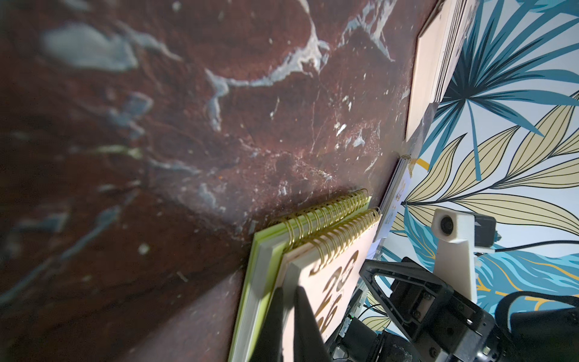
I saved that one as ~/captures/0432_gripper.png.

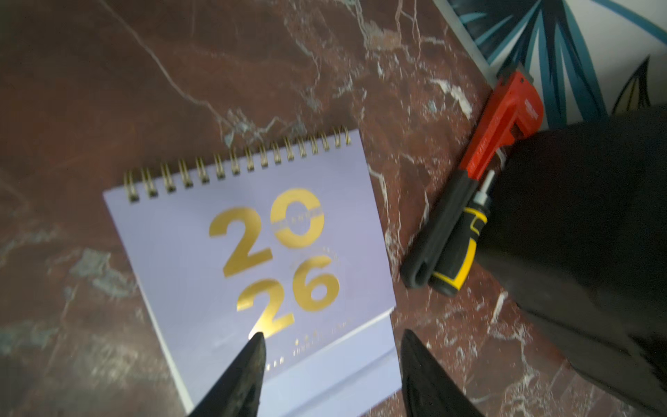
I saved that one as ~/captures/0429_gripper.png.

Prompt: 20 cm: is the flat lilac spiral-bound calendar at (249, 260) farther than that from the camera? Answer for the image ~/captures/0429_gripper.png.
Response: No

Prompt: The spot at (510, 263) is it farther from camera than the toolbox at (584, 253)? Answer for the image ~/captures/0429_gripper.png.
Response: Yes

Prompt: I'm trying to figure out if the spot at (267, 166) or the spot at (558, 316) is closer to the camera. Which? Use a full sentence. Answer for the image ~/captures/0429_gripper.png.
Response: Comparing the spot at (267, 166) with the spot at (558, 316), the nearer to the camera is the spot at (267, 166).

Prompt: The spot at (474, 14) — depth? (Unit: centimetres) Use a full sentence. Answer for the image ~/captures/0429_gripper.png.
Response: The depth of the spot at (474, 14) is 22.7 cm.

